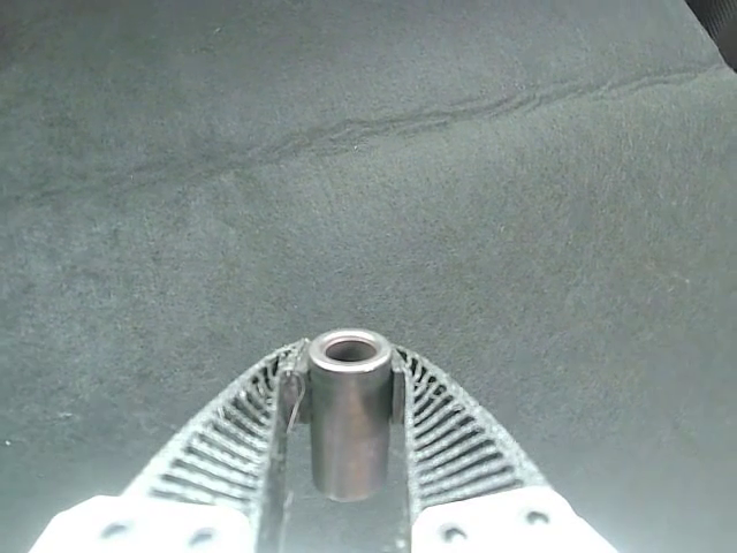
> At what distance from the camera does the spot at (716, 422) appear?
Roughly 30.8 centimetres.
> At what distance from the camera does the grey sleeve located at (349, 415) appear?
Roughly 12.2 centimetres.
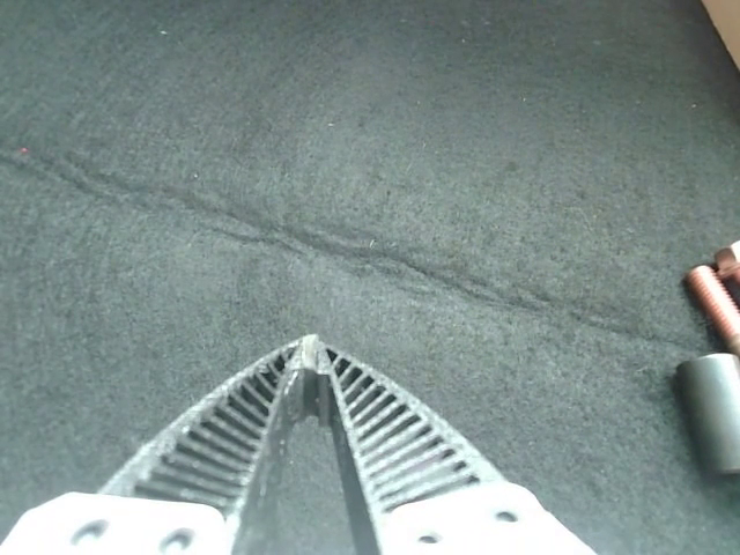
> At what distance from the camera does the spot at (297, 214) appear?
Roughly 19.0 centimetres.
> At what distance from the camera does the table located at (348, 139) appear?
Roughly 20.6 centimetres.
